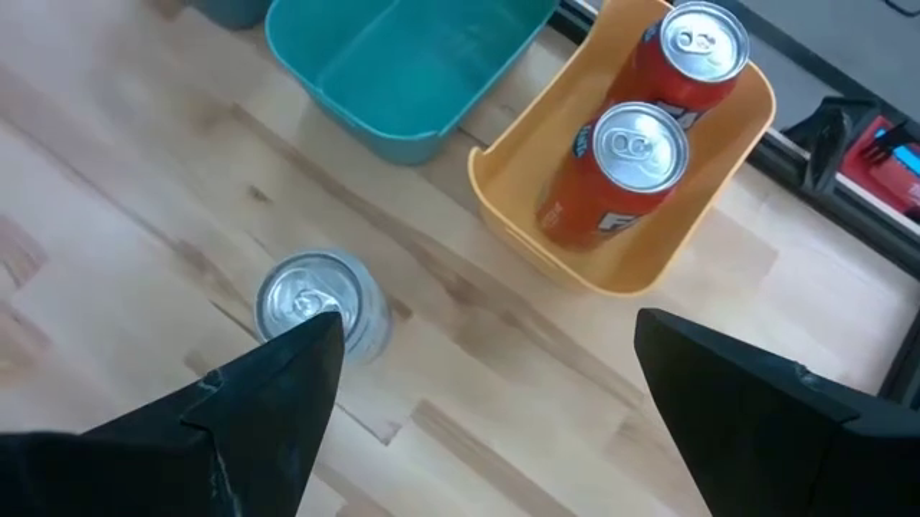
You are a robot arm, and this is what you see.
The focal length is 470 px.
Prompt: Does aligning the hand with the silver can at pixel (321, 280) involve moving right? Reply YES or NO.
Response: NO

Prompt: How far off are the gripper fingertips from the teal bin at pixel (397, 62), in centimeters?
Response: about 35 centimeters

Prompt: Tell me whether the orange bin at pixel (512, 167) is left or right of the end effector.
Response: right

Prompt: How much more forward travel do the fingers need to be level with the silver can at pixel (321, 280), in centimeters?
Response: about 12 centimeters

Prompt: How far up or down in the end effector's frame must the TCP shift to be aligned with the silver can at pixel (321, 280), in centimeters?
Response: 4 centimeters down

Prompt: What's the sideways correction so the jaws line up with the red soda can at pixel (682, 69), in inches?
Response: 5 inches to the right

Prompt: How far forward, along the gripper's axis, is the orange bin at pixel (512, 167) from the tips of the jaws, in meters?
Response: about 0.29 meters

